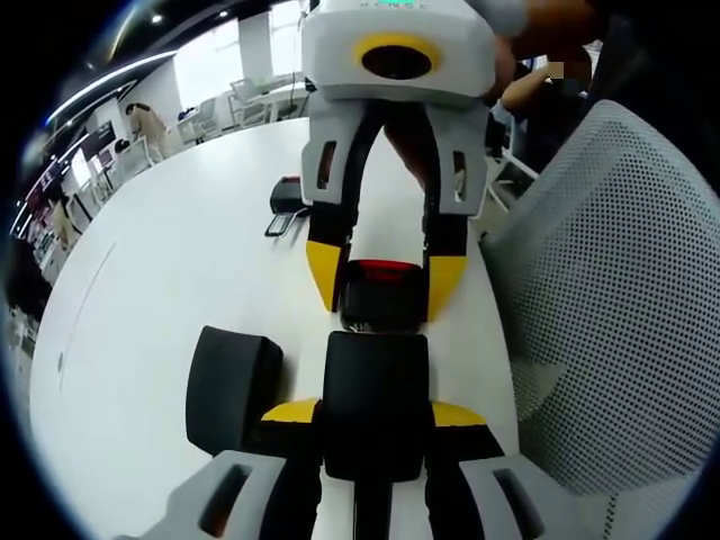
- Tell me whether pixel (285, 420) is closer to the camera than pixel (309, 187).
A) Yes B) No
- A) Yes
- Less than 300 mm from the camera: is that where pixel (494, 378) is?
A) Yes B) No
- A) Yes
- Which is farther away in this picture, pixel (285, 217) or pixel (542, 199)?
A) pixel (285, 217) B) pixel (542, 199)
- A) pixel (285, 217)
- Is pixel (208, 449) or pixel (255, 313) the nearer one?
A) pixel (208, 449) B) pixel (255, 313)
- A) pixel (208, 449)
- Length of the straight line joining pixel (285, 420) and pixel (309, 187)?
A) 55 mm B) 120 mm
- B) 120 mm
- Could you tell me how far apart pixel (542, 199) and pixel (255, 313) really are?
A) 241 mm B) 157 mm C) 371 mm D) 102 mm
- A) 241 mm
